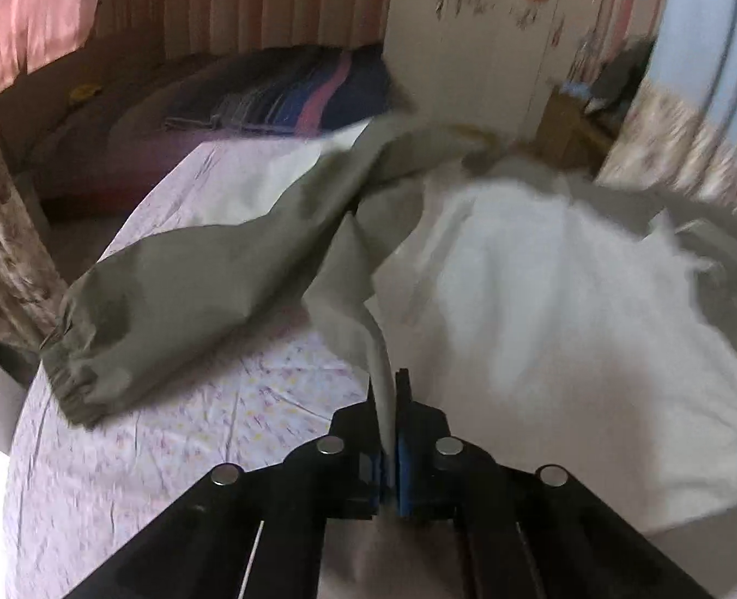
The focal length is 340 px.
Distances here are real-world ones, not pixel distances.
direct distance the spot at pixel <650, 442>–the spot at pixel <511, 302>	15.5 cm
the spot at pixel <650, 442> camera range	15.8 cm
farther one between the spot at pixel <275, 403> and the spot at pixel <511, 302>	The spot at pixel <511, 302>
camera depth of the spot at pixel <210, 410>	18.1 cm
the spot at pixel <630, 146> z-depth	45.3 cm
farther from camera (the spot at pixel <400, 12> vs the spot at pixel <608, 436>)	The spot at pixel <400, 12>
